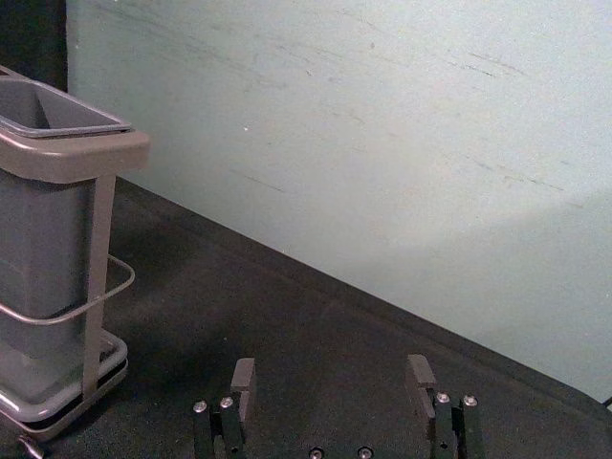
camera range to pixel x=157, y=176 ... 82.9 cm
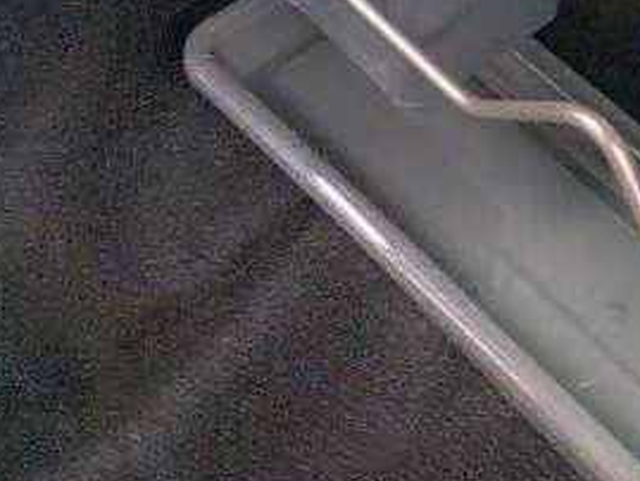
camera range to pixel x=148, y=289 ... 22.3 cm
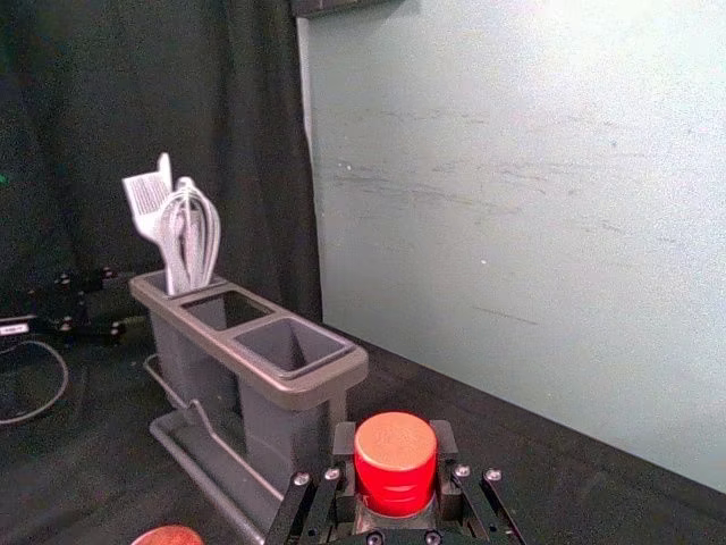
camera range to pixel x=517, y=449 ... 41.5 cm
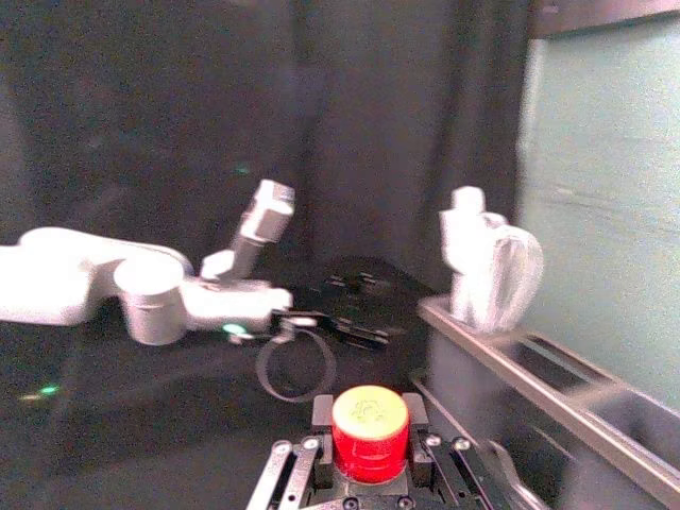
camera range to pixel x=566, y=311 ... 87.7 cm
